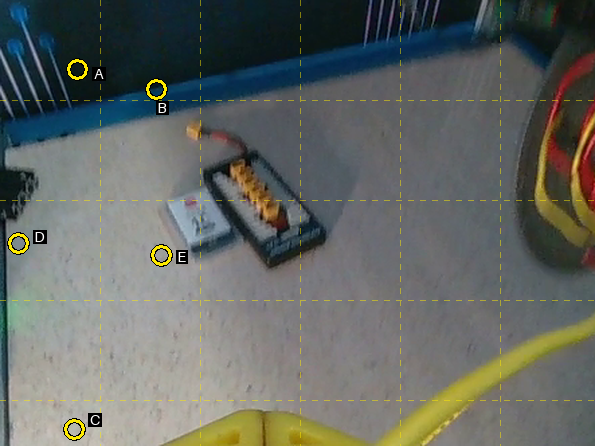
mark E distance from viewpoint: 51.3 cm
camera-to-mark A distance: 64.8 cm
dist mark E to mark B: 29.7 cm
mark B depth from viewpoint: 71.0 cm
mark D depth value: 51.6 cm
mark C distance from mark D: 21.6 cm
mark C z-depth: 39.6 cm
